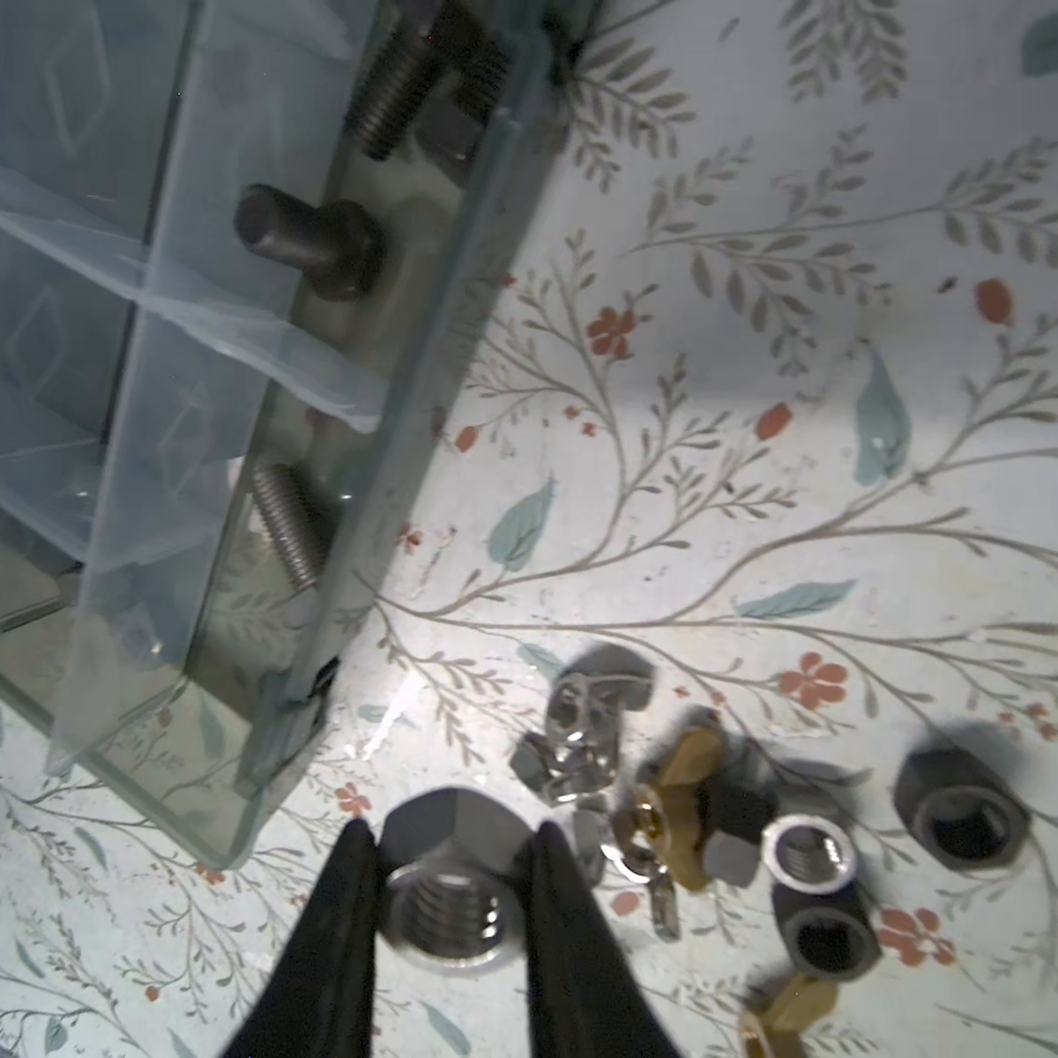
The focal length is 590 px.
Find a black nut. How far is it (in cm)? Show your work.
Location: (964, 817)
Edge pixels: (923, 847), (995, 775)
Span in pixels = √((995 - 923)² + (847 - 775)²) = 102 px
Real span ≈ 2.4 cm
Depth = focal length · real span / span in pixels = 590 · 2.4 / 102 = 13.9 cm
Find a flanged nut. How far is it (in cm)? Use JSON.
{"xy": [453, 843], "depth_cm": 8.3}
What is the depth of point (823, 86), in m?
0.139
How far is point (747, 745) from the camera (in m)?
0.174
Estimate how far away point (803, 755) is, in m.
0.169
